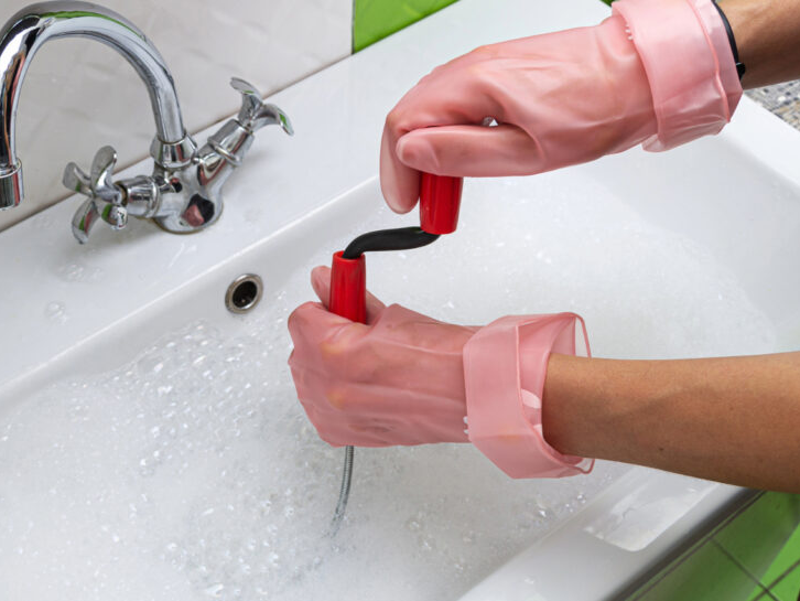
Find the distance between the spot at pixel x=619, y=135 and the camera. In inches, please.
It's roughly 39.5in from the lens.
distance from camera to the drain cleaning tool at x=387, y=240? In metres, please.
Roughly 1.005m.
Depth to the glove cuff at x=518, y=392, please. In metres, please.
Maybe 0.942m.
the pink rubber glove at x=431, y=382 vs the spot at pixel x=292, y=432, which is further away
The spot at pixel x=292, y=432, by depth.
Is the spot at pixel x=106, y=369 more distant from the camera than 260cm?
no
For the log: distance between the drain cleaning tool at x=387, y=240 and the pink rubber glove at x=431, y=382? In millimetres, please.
About 99mm apart.
